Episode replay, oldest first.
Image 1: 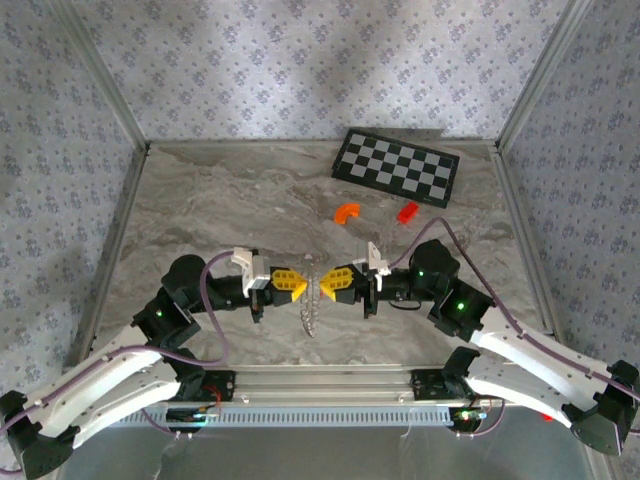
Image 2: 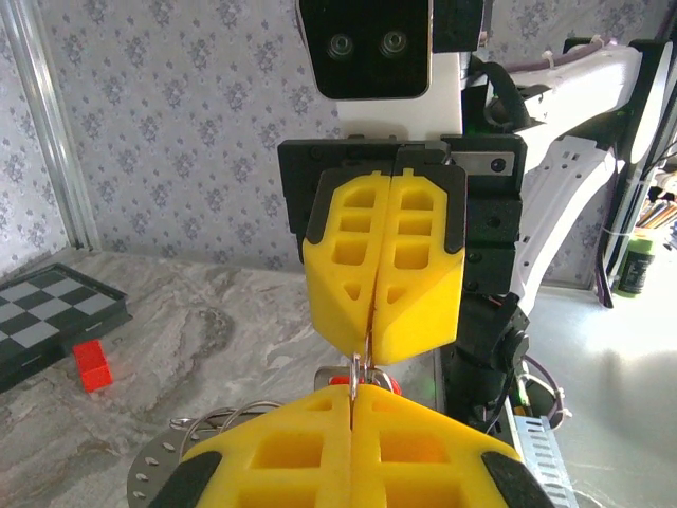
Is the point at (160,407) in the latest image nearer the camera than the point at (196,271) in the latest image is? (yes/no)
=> Yes.
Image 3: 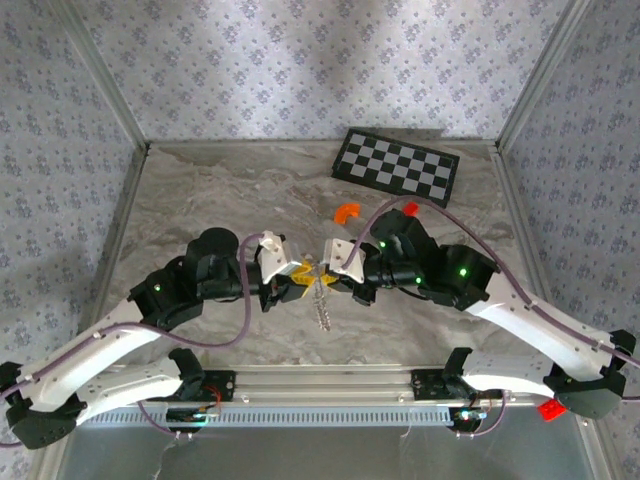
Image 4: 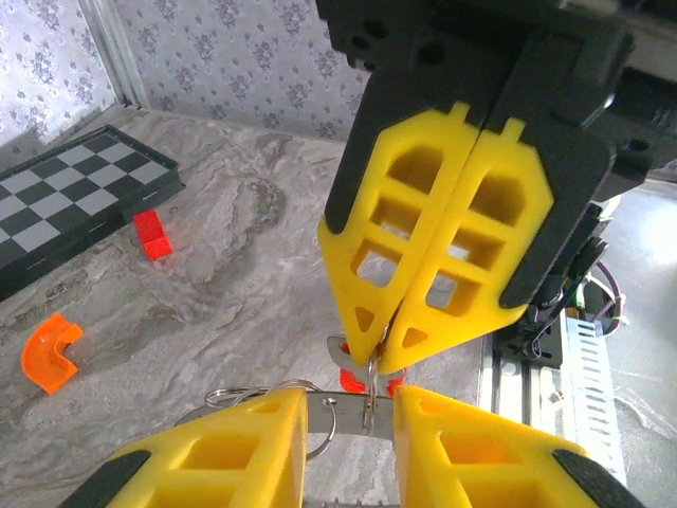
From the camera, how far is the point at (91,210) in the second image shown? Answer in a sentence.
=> The camera is separated from the point at (91,210) in the second image shown by 0.865 metres.
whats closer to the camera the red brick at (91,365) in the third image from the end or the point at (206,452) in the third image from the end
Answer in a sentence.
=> Of the red brick at (91,365) in the third image from the end and the point at (206,452) in the third image from the end, the lower depth value goes to the point at (206,452) in the third image from the end.
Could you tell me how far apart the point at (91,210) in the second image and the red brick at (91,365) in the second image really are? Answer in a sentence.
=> Between the point at (91,210) in the second image and the red brick at (91,365) in the second image, the distance is 0.493 metres.
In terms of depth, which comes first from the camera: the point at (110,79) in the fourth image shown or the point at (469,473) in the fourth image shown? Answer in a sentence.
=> Weighing the point at (110,79) in the fourth image shown against the point at (469,473) in the fourth image shown for camera distance, the nearer is the point at (469,473) in the fourth image shown.
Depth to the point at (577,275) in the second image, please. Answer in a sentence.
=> Measured from the camera, the point at (577,275) in the second image is 0.756 metres away.
